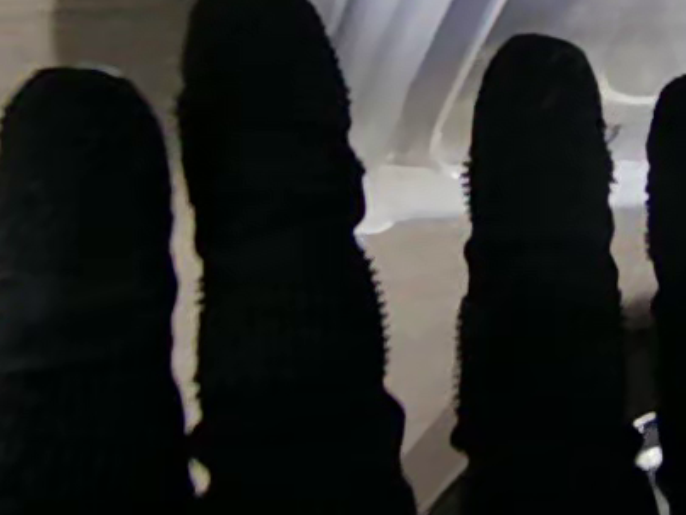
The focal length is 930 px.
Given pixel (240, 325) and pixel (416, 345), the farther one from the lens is pixel (416, 345).
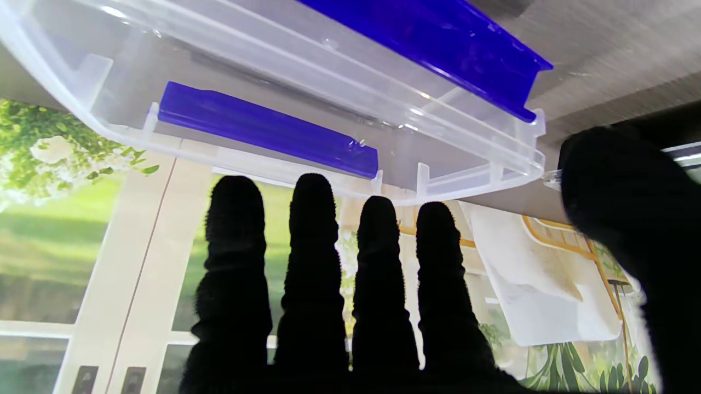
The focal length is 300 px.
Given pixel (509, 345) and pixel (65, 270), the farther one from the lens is pixel (509, 345).
